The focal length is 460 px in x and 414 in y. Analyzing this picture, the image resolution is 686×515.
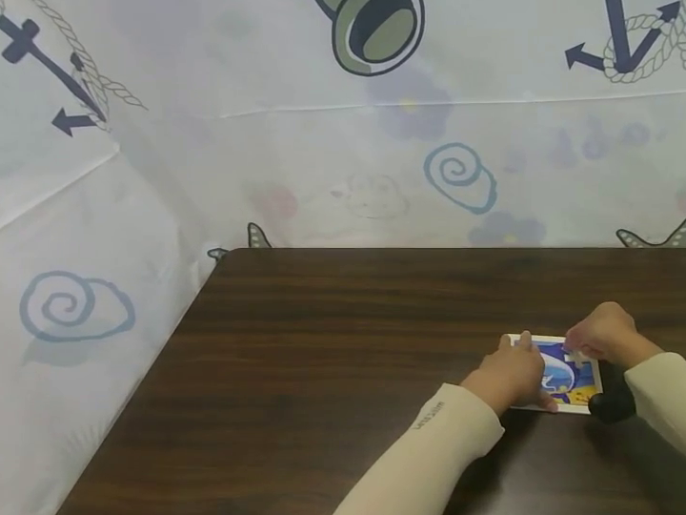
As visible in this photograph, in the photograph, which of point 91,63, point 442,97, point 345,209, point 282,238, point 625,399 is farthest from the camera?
point 282,238

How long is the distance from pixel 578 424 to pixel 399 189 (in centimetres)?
41.2

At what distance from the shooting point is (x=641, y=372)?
35.9 centimetres

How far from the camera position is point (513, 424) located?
1.579 ft

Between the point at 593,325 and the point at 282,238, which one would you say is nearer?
the point at 593,325

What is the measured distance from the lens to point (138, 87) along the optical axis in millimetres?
633

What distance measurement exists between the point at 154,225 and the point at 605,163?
0.60 metres

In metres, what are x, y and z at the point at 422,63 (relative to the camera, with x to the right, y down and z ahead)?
(0.093, -0.253, 0.525)

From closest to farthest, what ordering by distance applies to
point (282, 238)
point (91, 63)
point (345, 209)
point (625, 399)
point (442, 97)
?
1. point (625, 399)
2. point (442, 97)
3. point (91, 63)
4. point (345, 209)
5. point (282, 238)

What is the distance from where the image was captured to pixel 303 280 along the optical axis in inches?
29.77

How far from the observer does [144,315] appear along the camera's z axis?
65.6 cm

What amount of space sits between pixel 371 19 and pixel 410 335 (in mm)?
419

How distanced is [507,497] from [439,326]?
235 mm

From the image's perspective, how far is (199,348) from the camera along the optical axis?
0.66m

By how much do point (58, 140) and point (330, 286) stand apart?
378 millimetres

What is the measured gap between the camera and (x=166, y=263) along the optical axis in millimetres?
674

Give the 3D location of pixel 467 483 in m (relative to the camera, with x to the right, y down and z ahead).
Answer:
(0.124, 0.251, 0.447)

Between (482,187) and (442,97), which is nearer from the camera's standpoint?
(442,97)

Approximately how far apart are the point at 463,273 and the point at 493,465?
0.32 metres

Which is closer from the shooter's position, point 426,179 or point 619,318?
point 619,318

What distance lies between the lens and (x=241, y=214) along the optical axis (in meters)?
0.77

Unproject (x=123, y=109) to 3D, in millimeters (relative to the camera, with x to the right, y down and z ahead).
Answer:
(-271, -208, 639)

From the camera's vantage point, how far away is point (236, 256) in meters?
0.88
